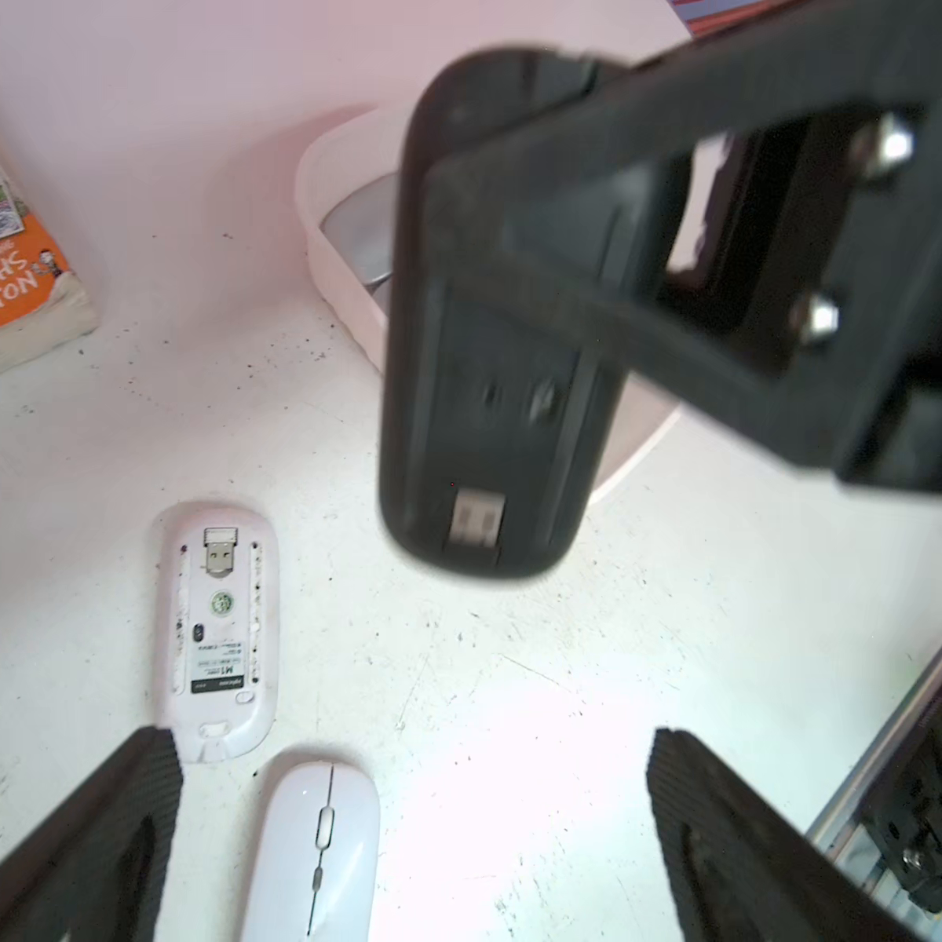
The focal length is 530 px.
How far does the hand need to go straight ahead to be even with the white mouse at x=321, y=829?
85 millimeters ahead.

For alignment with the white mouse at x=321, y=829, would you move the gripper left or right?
Left.

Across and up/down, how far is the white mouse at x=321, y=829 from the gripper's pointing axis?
It's 51 millimeters to the left and 167 millimeters down.

